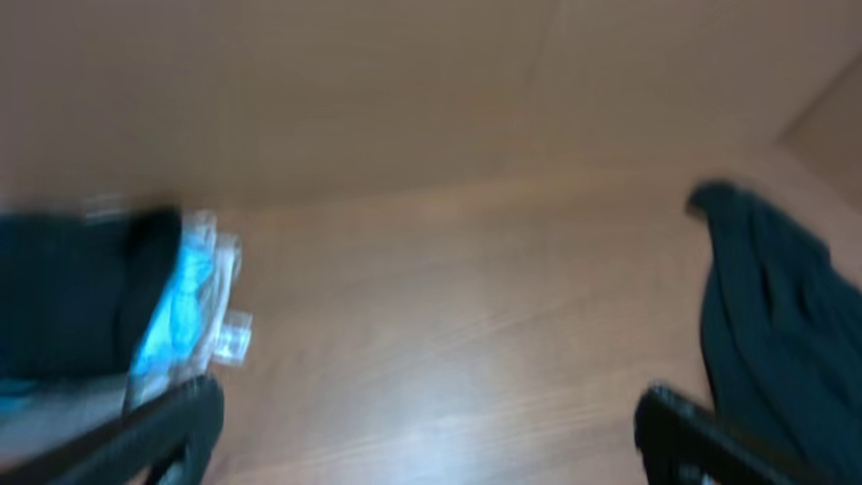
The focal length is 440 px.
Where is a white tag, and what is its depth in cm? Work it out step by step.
Position in the image: (235, 332)
Endpoints: (224, 365), (242, 312)
Size in the image = √((242 - 224)² + (365 - 312)²) = 56 px
Real size ≈ 6.7 cm
Distance from the camera = focal length · real size / size in the image = 440 · 6.7 / 56 = 52.6 cm
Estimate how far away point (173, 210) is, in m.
0.462
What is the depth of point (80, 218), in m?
0.442
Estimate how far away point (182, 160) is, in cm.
56.2
